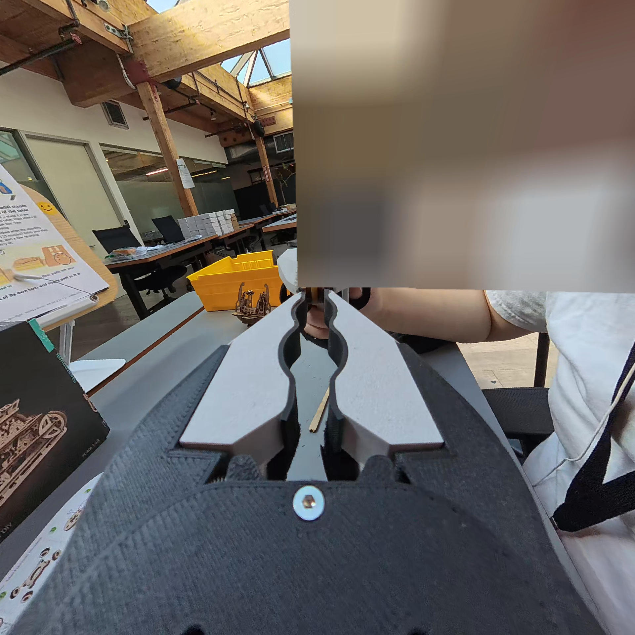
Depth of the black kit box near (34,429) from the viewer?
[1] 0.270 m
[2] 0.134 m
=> 1
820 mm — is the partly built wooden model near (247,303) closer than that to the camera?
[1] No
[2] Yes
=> 2
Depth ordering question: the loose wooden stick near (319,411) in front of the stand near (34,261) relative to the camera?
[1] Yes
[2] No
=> 1
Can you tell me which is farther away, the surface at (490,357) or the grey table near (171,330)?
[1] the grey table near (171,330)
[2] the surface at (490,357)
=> 2
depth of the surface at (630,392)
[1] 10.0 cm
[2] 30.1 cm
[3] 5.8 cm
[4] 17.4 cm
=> 4
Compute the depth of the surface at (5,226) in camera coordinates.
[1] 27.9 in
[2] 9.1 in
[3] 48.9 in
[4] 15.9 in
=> 4
